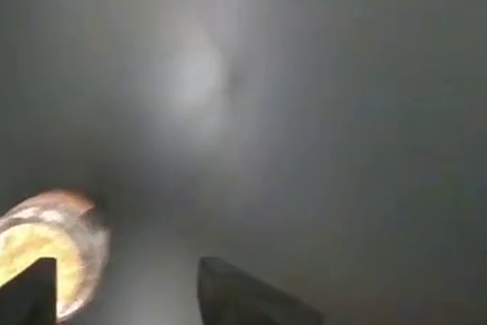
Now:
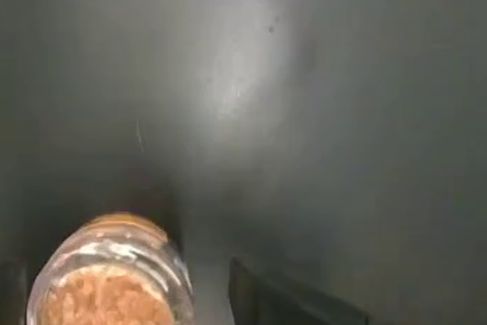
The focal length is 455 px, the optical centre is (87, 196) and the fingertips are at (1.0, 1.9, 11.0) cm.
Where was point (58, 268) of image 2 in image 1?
[0, 227]
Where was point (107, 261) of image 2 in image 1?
[36, 222]
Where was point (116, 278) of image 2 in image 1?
[42, 233]
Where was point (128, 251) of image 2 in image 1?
[55, 217]
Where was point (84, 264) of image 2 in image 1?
[19, 223]
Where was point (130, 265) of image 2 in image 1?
[54, 225]
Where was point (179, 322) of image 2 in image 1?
[88, 265]
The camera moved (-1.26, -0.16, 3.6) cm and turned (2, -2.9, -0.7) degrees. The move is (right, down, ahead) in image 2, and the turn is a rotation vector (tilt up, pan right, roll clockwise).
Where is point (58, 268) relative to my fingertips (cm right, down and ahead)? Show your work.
Match in image 1: (0, 227)
Lens distortion: small
With the camera's turn undone = (0, 227) rotated by (-2, 2.9, 0.7) degrees = (23, 242)
Parallax in x = 23 - 58 = -35 px
Pixels from centre = 23 - 87 = -64 px
Depth = (focal length × move right - pixels from centre × move ahead) / parallax = (455 × (-1.26) - (-64) × 3.6) / (-35) = (-573.3 - (-230.4)) / (-35) = -342.9 / (-35) = 9.8 cm
Right of the camera = (x - centre x) × depth / focal length = (58 - 87) × 9.8 / 455 = -0.6 cm
Down from the camera = (y - centre y) × depth / focal length = (268 - 196) × 9.8 / 455 = 1.6 cm
Offset = (right, down, depth) - fingertips = (-0.6, 1.6, 9.8) - (1.0, 1.9, 11.0) = (-1.6, -0.3, -1.2) cm
Would the fingertips close on that exact spot? yes
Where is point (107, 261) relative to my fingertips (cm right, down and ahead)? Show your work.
Match in image 1: (36, 222)
Lens distortion: small
With the camera's turn undone = (36, 222) rotated by (-2, 2.9, 0.7) degrees = (59, 237)
Parallax in x = 59 - 107 = -48 px
Pixels from centre = 59 - 87 = -28 px
Depth = (focal length × move right - pixels from centre × move ahead) / parallax = (455 × (-1.26) - (-28) × 3.6) / (-48) = (-573.3 - (-100.8)) / (-48) = -472.5 / (-48) = 9.8 cm
Right of the camera = (x - centre x) × depth / focal length = (107 - 87) × 9.8 / 455 = 0.4 cm
Down from the camera = (y - centre y) × depth / focal length = (261 - 196) × 9.8 / 455 = 1.4 cm
Offset = (right, down, depth) - fingertips = (0.4, 1.4, 9.8) - (1.0, 1.9, 11.0) = (-0.6, -0.5, -1.2) cm
Would the fingertips close on that exact spot? yes
